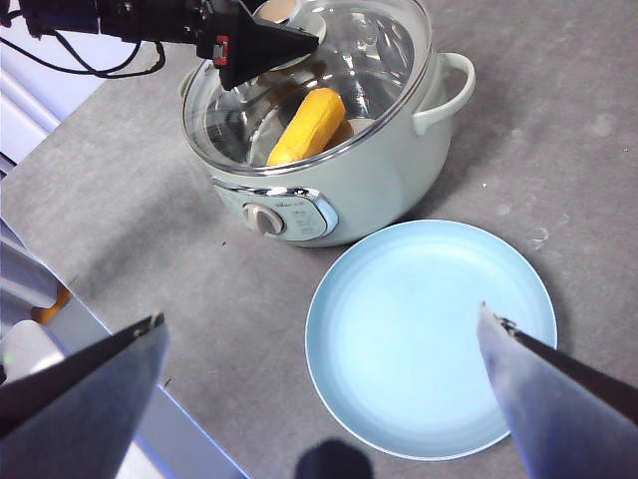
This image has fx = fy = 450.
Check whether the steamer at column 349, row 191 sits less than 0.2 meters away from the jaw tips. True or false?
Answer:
false
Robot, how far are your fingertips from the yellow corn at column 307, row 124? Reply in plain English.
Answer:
Distance is 0.340 meters.
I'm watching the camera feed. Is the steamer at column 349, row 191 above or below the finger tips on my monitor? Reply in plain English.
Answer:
In the image, the steamer at column 349, row 191 is above the finger tips.
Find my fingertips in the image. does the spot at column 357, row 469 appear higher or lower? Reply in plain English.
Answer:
The spot at column 357, row 469 is lower in the image.
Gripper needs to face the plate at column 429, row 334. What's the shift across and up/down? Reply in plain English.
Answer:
That's 0.086 meters right and 0.140 meters down.
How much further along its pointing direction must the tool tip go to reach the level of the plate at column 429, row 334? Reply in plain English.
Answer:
Around 0.207 meters to go.
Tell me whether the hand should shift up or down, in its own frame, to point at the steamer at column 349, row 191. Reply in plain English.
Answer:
Move down.
